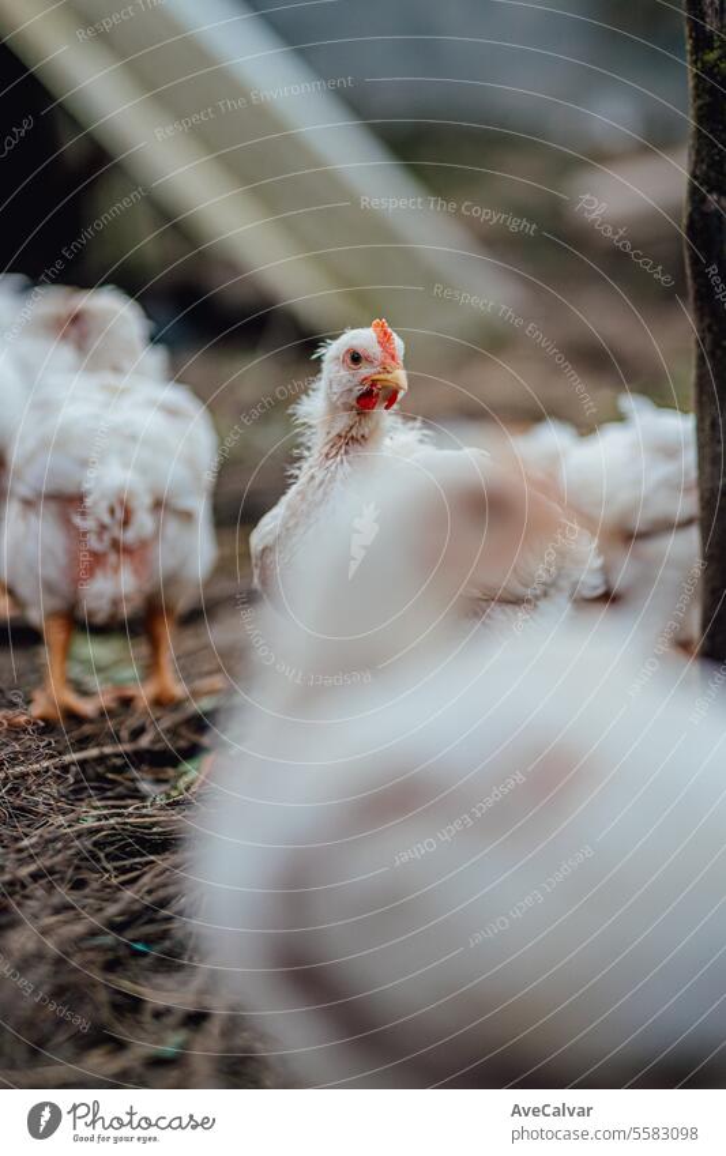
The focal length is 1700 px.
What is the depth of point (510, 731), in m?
1.138
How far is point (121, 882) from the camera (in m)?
1.239
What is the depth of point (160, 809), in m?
1.276
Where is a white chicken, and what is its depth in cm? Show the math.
Pixel: (375, 451)
Edges: (298, 418), (595, 595)
Size in the image = √((595 - 298)² + (595 - 418)²) = 346 px
Physical size ≈ 25.0 cm
Depth = focal length · physical size / size in the image = 1700 · 25.0 / 346 = 122.8 cm
